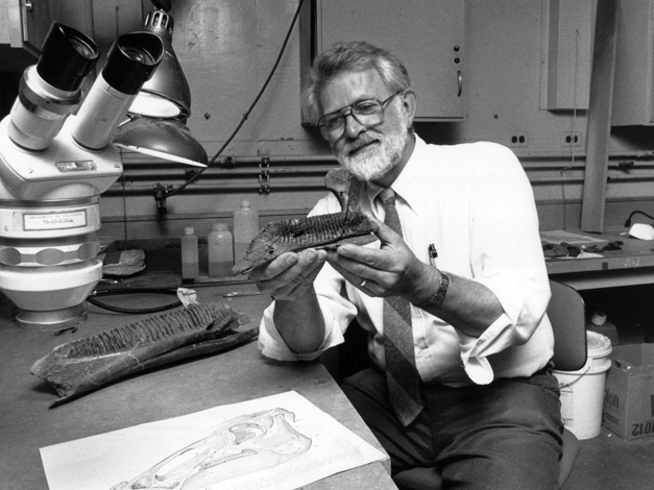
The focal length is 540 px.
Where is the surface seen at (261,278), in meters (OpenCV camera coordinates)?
(-0.12, 0.06, 1.01)

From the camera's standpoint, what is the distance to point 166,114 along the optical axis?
125 centimetres

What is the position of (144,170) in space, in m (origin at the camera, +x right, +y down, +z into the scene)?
(-0.84, -0.34, 2.47)

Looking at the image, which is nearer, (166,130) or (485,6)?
(166,130)

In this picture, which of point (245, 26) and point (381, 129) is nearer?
point (381, 129)

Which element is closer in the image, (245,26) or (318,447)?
(318,447)

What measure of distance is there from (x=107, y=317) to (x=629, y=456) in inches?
82.6

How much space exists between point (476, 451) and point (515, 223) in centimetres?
53

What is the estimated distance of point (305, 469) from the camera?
0.76 metres

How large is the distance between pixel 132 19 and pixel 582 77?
2321 mm

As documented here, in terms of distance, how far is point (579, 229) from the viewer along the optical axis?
9.97 ft

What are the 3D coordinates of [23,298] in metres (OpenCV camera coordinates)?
(-0.43, 0.08, 0.77)

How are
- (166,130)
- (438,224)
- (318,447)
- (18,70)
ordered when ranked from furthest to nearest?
(18,70)
(438,224)
(166,130)
(318,447)

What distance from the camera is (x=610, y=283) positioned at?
234 cm

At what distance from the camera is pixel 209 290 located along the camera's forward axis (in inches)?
72.1

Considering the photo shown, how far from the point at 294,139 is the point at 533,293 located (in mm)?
1701

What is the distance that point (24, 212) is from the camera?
0.75 meters

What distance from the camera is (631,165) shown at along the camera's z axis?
10.1 ft

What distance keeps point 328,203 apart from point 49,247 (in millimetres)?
908

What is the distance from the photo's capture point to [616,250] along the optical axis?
94.6 inches

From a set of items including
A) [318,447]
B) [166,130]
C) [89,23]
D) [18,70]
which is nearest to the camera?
[318,447]

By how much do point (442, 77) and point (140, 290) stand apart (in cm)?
166

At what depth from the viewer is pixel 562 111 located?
298cm
